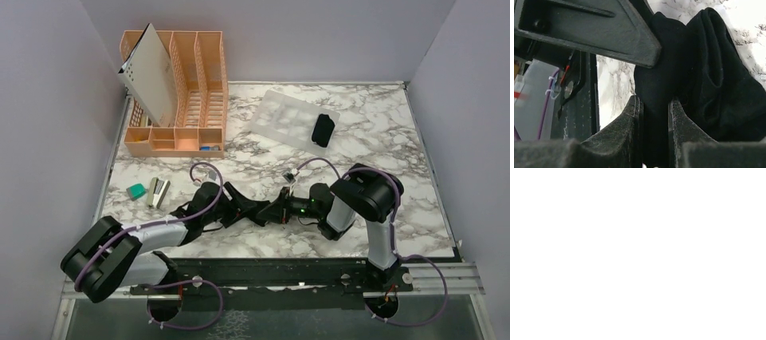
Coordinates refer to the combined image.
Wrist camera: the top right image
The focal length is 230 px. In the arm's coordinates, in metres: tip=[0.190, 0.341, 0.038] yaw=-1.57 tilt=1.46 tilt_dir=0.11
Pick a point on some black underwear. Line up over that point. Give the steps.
Black underwear: at (723, 88)
Going straight down, the gripper lands at: (658, 101)
Offset right in the picture ≈ 0.037 m
Offset up in the picture ≈ 0.003 m
Picture right, in the arm's axes = (cos(yaw), sin(yaw)) = (cos(-1.57), sin(-1.57)) = (0.001, -1.000)
Picture up, in the arm's axes = (-sin(yaw), cos(yaw)) = (1.000, 0.001)
Move = offset right · picture right + offset up · picture up = 0.037 · (0.001, -1.000) + 0.003 · (1.000, 0.001) = (0.003, -0.037) m
New position = tip + move = (0.190, 0.341) + (0.003, -0.037) = (0.193, 0.304) m
Distance to move = √(0.003² + (-0.037)²) = 0.037 m
Lined up before the move (within 0.02 m)? 0.037 ≥ 0.02, so no
